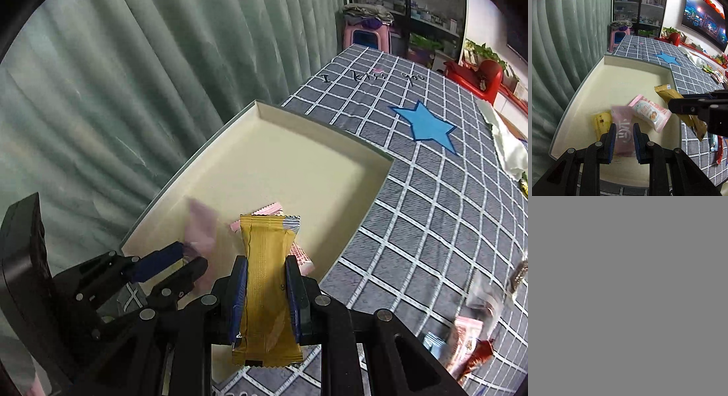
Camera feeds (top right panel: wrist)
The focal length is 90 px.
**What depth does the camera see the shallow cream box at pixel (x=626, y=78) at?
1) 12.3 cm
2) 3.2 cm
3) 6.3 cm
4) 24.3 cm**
4) 24.3 cm

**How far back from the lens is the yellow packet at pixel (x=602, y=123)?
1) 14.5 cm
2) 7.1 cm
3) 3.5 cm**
1) 14.5 cm

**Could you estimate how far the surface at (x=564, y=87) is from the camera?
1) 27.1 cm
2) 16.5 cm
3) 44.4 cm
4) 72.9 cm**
3) 44.4 cm

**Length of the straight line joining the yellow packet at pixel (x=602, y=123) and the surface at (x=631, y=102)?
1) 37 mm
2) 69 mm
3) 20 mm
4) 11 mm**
2) 69 mm

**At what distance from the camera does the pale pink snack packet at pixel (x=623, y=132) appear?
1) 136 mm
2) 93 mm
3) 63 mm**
1) 136 mm

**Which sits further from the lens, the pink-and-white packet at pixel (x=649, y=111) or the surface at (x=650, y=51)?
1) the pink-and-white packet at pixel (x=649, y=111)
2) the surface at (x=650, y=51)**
2) the surface at (x=650, y=51)

